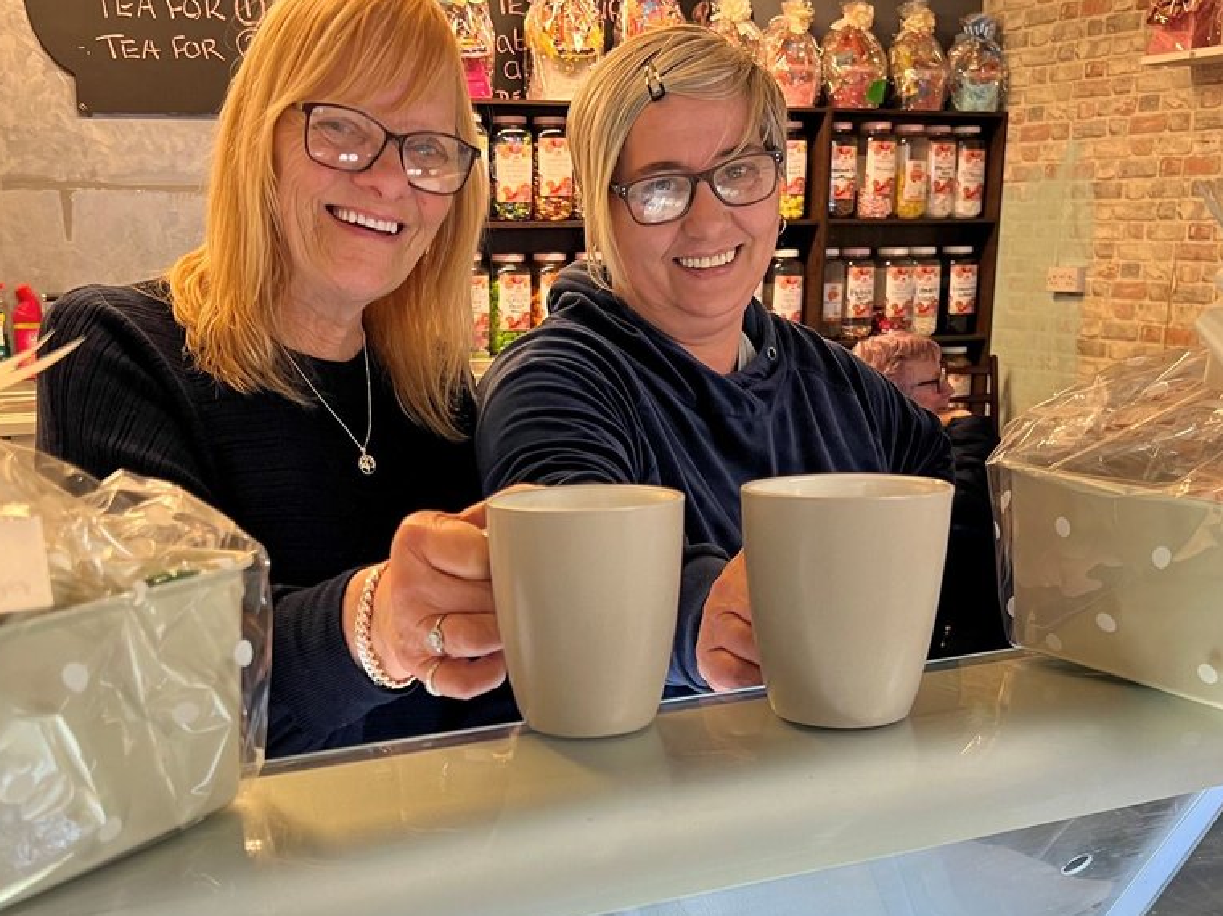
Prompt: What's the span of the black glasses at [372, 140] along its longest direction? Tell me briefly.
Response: Maybe 11.9cm.

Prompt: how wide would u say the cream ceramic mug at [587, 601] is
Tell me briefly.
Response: roughly 7.9cm

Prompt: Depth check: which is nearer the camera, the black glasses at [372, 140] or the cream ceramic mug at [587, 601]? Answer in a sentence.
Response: That would be the cream ceramic mug.

